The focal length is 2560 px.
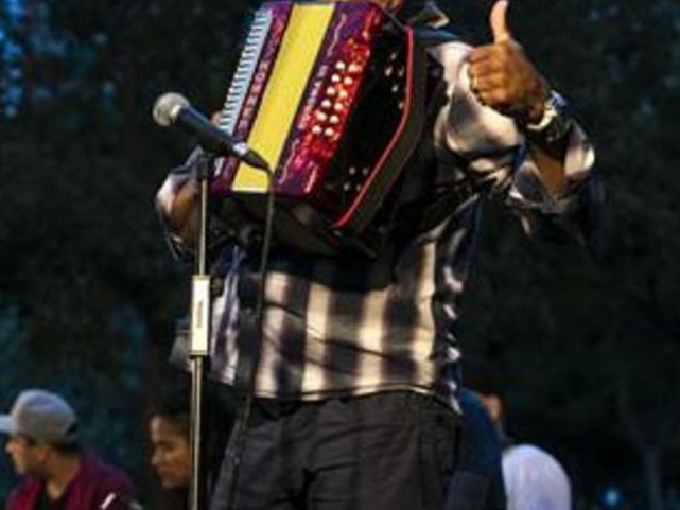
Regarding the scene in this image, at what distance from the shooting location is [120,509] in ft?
30.1

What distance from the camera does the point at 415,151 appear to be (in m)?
4.22

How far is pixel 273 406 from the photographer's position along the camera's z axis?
431cm

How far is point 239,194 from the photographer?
4.23 m

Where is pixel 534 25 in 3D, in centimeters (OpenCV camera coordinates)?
(159, -188, 2104)

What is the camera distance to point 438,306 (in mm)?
4353

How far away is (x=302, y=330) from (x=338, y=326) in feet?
0.21

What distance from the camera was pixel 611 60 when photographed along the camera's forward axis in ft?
77.4

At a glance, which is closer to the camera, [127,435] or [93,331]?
[93,331]

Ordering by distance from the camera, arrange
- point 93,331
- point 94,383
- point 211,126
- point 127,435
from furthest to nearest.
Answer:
point 127,435 > point 94,383 > point 93,331 > point 211,126

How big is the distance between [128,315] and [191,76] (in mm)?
4685

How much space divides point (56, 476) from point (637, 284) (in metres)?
15.6

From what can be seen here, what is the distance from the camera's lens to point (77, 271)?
68.1 ft

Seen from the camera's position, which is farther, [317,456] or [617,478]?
[617,478]

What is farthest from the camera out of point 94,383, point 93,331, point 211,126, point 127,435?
point 127,435

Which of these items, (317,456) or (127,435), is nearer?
(317,456)

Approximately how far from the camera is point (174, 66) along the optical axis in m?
21.1

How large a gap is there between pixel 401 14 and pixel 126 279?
641 inches

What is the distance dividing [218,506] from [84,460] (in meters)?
5.52

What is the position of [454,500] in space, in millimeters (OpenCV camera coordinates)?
(297, 638, 6638)

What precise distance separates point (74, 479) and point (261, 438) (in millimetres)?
5444

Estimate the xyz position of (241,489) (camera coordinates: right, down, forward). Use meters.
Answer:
(-0.17, 0.40, 4.31)

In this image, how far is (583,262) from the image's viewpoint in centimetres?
2287
